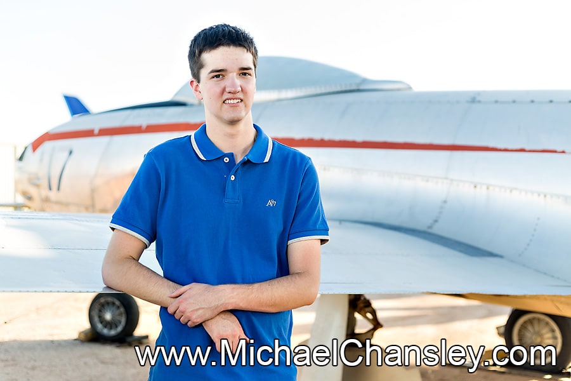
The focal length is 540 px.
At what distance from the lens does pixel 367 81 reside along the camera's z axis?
234 inches

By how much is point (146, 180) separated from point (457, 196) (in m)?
3.35

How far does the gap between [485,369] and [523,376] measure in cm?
36

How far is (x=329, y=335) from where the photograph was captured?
12.0 ft

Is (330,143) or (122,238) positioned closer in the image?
(122,238)

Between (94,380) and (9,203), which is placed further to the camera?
(9,203)

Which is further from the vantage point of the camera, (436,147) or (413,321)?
(413,321)

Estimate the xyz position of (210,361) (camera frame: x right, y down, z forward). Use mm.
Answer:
(-199, 452, 1419)

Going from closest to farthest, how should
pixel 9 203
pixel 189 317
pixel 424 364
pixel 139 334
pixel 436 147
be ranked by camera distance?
pixel 189 317 → pixel 436 147 → pixel 424 364 → pixel 139 334 → pixel 9 203

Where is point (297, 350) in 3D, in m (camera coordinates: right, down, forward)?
(0.05, 0.66, 2.21)

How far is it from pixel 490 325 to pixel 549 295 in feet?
13.3

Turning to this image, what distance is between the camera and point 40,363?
547cm

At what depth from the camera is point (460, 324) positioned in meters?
7.48

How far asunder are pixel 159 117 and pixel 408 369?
4294 millimetres

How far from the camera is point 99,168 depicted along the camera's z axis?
692cm

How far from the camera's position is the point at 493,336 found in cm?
682

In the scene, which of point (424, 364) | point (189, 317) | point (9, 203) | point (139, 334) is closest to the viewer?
point (189, 317)

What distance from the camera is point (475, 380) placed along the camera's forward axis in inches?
205

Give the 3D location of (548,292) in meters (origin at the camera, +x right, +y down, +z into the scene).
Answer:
(1.67, 0.65, 3.40)

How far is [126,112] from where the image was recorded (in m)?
7.32

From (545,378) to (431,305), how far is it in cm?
350

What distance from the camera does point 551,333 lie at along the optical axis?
550 cm

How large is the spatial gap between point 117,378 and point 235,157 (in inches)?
169
